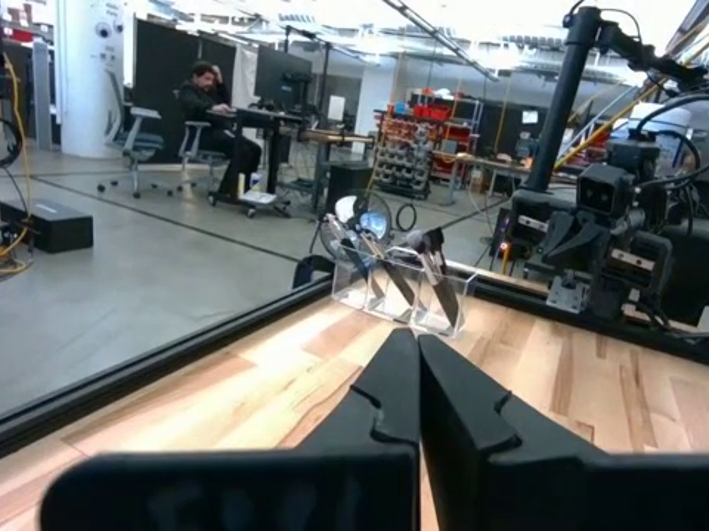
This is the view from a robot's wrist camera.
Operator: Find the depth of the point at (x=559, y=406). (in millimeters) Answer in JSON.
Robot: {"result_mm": 395}
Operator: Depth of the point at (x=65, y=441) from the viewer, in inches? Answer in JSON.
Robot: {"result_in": 11.9}
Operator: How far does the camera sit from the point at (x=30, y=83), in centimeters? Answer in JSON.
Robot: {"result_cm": 418.4}
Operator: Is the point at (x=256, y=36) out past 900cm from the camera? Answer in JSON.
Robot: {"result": false}
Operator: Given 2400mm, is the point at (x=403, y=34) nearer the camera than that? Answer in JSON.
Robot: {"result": false}
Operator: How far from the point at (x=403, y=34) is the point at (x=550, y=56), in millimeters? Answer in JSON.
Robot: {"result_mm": 1271}
